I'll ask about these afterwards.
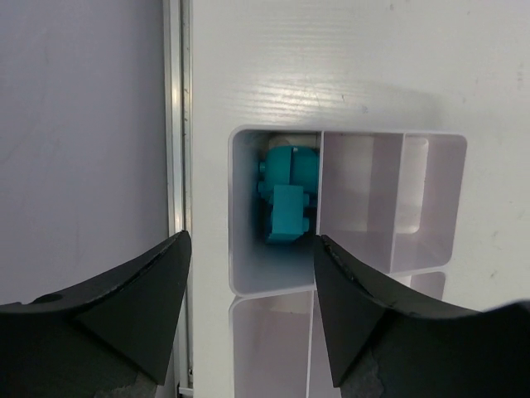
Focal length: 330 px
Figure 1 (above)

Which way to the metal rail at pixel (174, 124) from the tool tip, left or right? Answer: left
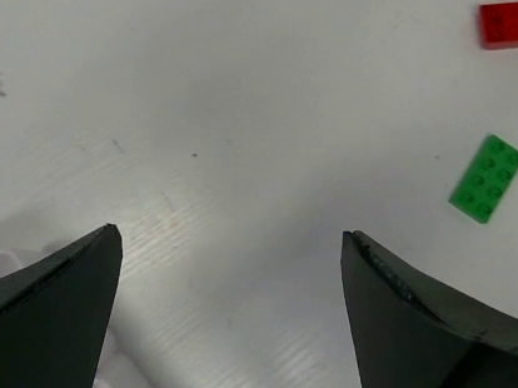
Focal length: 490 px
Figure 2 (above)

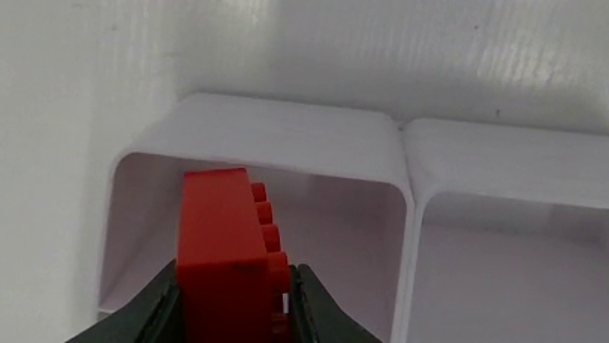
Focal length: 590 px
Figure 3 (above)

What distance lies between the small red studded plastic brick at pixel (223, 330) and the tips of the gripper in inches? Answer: 0.9
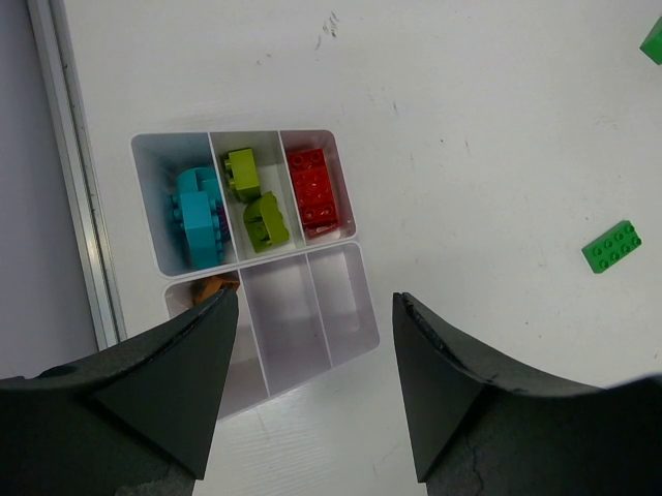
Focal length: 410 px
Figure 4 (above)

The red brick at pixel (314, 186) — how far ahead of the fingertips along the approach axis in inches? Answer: 7.4
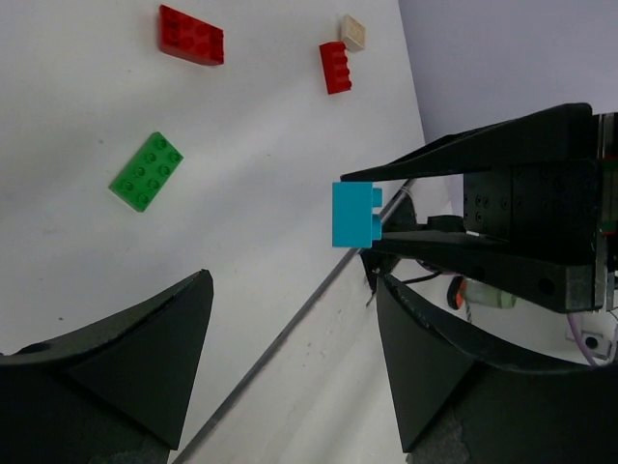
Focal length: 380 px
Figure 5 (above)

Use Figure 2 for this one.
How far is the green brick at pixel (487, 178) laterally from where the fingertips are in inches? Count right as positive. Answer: 7.4
